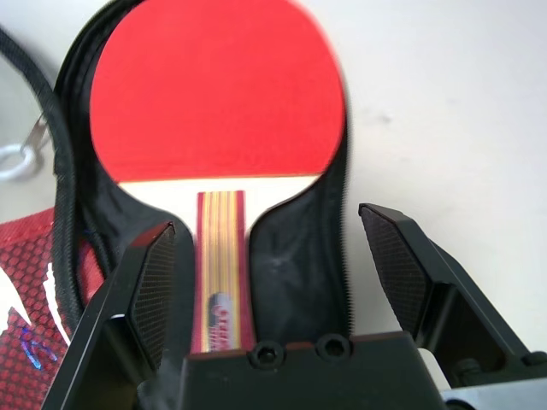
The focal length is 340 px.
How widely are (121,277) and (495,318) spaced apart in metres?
0.089

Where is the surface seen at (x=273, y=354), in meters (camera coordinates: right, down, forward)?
(0.001, 0.029, 0.065)

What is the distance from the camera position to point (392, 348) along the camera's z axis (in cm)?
6.2

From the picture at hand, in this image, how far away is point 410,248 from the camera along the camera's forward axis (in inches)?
3.67

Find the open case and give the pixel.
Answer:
(301, 255)

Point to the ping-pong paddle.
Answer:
[213, 86]

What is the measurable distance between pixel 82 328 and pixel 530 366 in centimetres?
9.2

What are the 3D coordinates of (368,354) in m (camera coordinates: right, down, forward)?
(0.018, 0.028, 0.061)

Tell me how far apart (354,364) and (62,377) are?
0.055 metres

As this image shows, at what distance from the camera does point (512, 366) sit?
0.064 meters

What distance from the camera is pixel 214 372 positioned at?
0.197 feet

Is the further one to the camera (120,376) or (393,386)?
(120,376)

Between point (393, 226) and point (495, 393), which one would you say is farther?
point (393, 226)

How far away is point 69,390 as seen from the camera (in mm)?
61

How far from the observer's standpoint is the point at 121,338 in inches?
3.12

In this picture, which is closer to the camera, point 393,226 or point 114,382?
point 114,382

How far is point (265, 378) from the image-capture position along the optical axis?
58 millimetres

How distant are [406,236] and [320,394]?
0.058 m

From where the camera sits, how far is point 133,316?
7.9 cm
